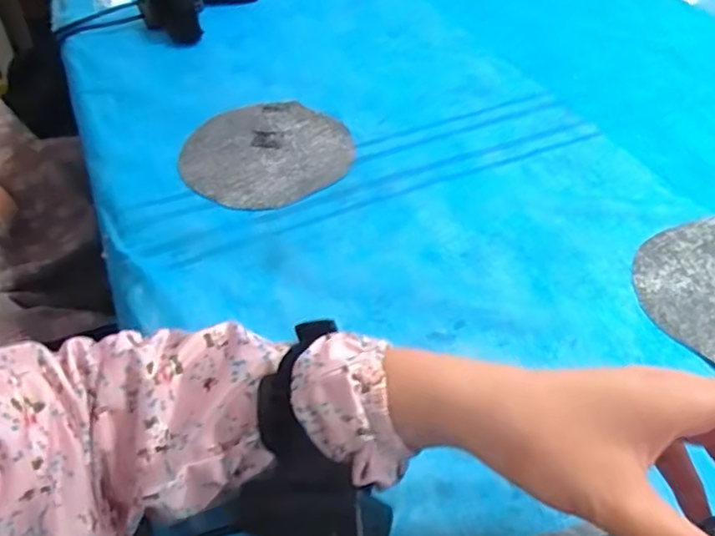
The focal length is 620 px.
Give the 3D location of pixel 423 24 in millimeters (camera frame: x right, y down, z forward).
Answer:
(77, -283, 727)

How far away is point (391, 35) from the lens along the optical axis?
704mm

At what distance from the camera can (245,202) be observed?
50.8 cm

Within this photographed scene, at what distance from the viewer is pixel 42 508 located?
0.893ft

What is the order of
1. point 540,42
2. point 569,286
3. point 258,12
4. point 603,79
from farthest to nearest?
1. point 258,12
2. point 540,42
3. point 603,79
4. point 569,286

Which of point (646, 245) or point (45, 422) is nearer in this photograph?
point (45, 422)

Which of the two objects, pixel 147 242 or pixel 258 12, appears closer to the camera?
pixel 147 242

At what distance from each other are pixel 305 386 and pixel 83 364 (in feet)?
0.41

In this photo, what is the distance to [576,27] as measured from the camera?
71.1 cm

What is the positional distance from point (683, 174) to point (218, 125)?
0.41 m

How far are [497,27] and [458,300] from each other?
0.45 metres

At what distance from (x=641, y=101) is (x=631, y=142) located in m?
0.07

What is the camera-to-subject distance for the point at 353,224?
0.48 meters

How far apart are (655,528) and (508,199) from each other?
31.6 centimetres

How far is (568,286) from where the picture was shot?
43.2 cm

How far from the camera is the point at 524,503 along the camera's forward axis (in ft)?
1.08

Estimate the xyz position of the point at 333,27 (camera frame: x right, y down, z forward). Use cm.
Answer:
(-2.7, -27.7, 71.7)

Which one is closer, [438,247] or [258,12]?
[438,247]

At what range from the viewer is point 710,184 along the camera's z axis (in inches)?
19.98

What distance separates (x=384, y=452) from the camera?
27.4cm

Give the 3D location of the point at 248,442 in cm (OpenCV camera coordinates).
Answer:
(-5.0, 8.0, 28.6)

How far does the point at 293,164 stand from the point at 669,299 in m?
0.31

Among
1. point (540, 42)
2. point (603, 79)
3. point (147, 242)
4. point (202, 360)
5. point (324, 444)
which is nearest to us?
point (324, 444)
